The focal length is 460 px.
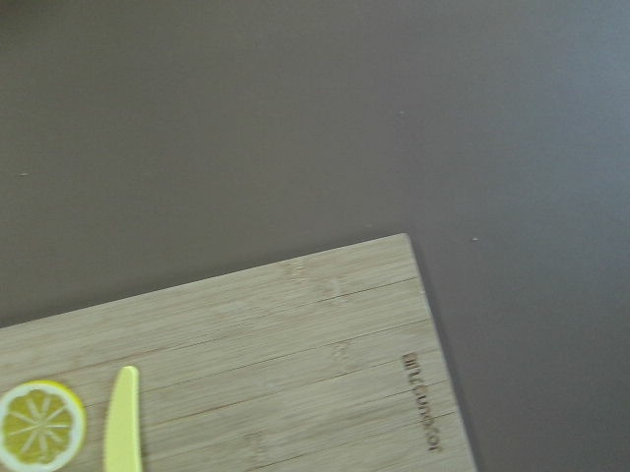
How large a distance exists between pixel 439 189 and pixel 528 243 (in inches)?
3.17

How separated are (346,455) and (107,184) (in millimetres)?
254

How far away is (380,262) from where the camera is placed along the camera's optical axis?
329 millimetres

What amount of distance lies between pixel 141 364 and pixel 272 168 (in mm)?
164

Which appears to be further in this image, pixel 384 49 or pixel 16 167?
pixel 384 49

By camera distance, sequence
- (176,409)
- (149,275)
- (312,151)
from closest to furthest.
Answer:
(176,409) < (149,275) < (312,151)

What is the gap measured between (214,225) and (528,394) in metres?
0.264

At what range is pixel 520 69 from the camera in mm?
372

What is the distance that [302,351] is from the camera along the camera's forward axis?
316mm

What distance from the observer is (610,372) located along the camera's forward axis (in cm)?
34.8

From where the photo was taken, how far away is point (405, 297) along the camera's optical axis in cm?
32.7

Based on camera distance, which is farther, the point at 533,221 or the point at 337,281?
the point at 533,221

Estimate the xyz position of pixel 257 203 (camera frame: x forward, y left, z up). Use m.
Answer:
(0.339, 0.043, 0.026)

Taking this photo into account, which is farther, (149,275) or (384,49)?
(384,49)

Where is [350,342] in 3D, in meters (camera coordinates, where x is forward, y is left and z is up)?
(0.320, -0.025, -0.073)

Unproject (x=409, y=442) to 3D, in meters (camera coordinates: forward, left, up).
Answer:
(0.316, -0.065, -0.141)

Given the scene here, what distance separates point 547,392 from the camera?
0.342 meters

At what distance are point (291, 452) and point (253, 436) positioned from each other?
2.8 centimetres

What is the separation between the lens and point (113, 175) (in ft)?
1.087

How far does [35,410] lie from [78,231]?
12.0 centimetres

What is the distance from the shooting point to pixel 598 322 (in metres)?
0.352

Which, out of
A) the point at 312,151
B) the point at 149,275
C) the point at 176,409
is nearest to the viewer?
the point at 176,409

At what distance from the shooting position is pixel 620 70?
0.380 m
